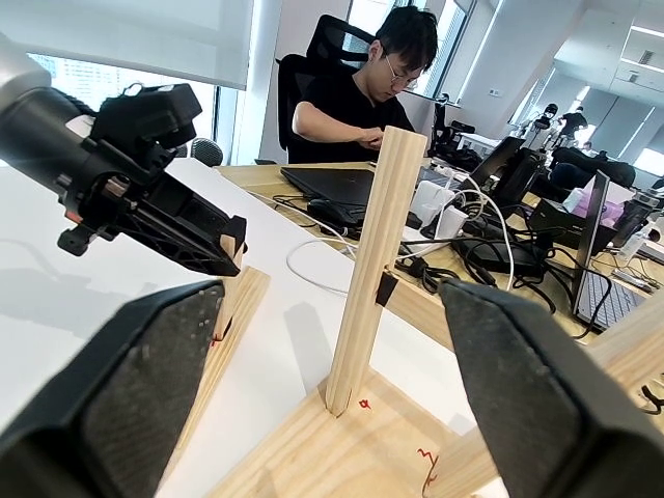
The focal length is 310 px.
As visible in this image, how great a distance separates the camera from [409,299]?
219mm

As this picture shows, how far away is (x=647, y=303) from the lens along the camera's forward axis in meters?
0.15

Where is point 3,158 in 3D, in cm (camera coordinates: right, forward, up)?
(-18.7, 17.7, 6.2)

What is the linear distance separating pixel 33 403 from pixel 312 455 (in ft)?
0.68

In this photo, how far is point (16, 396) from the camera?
0.22 meters

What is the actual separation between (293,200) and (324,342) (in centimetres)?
39.2

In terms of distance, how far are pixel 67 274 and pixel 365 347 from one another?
0.31 metres

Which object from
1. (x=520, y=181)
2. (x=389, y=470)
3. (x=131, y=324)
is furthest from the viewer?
(x=520, y=181)

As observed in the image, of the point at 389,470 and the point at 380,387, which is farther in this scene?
the point at 380,387

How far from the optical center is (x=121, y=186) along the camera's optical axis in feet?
0.61

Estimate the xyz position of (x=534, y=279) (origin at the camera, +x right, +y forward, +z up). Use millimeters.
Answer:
(433, 673, -26)

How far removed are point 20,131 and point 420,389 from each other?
0.37m

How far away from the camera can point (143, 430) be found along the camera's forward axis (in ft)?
0.20

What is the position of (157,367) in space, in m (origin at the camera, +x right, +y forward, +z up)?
(-0.036, 0.066, -0.021)

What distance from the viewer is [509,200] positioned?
100.2 centimetres

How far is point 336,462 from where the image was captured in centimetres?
22.0

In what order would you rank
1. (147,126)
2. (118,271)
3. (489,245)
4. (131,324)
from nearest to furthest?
(131,324) < (147,126) < (118,271) < (489,245)

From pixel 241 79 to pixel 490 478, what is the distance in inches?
76.33

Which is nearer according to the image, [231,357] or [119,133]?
[119,133]

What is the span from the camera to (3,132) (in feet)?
0.55

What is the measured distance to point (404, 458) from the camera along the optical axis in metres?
0.24

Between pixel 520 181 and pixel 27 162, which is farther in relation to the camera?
pixel 520 181

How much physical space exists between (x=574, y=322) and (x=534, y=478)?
25.41 inches
